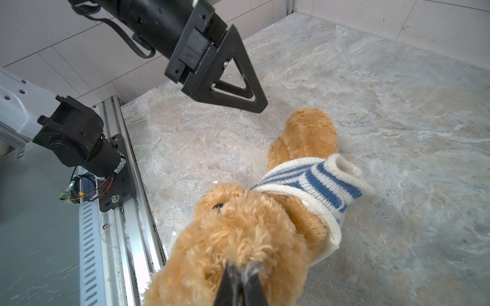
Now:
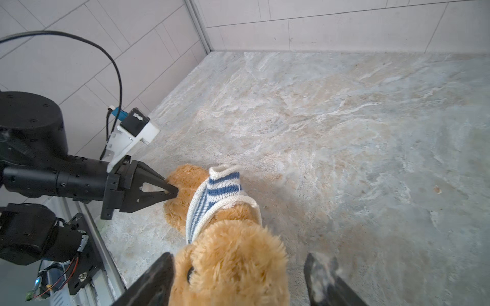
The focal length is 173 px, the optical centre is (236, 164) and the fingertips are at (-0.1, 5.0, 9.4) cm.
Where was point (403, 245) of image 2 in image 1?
out of view
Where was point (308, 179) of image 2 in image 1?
[392, 198]
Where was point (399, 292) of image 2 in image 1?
out of view
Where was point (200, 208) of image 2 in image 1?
[286, 175]
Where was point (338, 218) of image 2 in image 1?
[423, 257]
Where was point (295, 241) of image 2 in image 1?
[361, 260]
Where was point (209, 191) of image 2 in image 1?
[308, 172]
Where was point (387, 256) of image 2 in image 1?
out of view
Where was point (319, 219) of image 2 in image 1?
[397, 249]
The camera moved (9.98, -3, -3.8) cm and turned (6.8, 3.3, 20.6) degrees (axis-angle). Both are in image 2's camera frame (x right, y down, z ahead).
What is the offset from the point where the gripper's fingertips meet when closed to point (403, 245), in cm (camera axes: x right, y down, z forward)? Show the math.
In image 1: out of view, so can't triangulate
Estimated depth ≈ 22.4 cm
Right of the camera ≈ 21.8 cm
Down from the camera ≈ 9.8 cm
From the fingertips = (right, down, depth) - fingertips = (21.8, 9.8, 22.4) - (-0.1, 5.0, 9.4) = (21.9, 4.8, 13.0) cm
If I closed now, would that point be between the fingertips? no
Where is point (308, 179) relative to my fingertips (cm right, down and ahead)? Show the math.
In image 1: (392, 198)
Lens distortion: small
With the camera's turn undone = (392, 198) rotated by (-6.8, -3.3, -20.6) degrees = (382, 163)
Parallax in x = 382 - 308 = 74 px
Pixels from centre = 382 - 236 = 146 px
Depth = (focal length * move right - pixels from centre * move ahead) / parallax = (173 * 9.98 - 146 * (-3.8)) / 74 = (1726.54 - (-554.8)) / 74 = 2281.34 / 74 = 30.8 cm
Right of the camera ≈ 12.9 cm
Down from the camera ≈ 2.5 cm
From the fingertips = (right, down, depth) - fingertips = (12.9, 2.5, 30.8) - (-0.1, 5.0, 9.4) = (13.0, -2.5, 21.4) cm
If I closed now, would that point be between the fingertips? no
